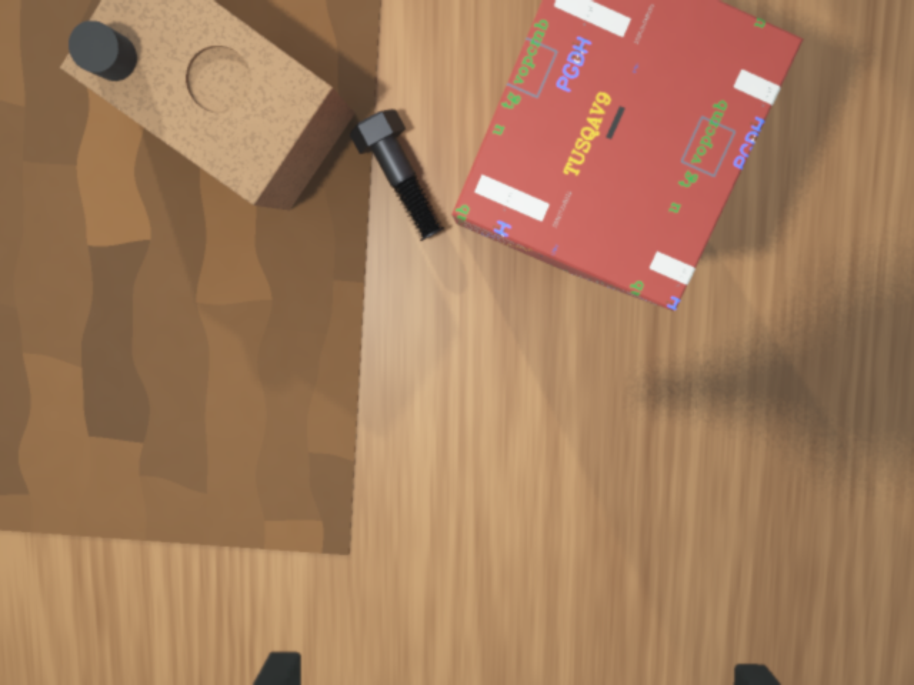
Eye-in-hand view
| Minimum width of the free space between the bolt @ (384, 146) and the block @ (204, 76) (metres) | 0.006 metres |
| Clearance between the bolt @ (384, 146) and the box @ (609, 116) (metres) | 0.007 metres |
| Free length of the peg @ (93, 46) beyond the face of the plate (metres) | 0.020 metres |
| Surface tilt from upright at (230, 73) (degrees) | 90° |
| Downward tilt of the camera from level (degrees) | 82° |
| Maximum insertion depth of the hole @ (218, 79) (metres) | 0.004 metres |
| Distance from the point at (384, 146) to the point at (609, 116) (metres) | 0.209 metres |
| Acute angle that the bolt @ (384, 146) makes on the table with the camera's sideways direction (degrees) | 62° |
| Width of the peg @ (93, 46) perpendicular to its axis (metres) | 0.022 metres |
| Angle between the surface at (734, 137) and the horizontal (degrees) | 0° |
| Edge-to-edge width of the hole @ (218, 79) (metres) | 0.030 metres |
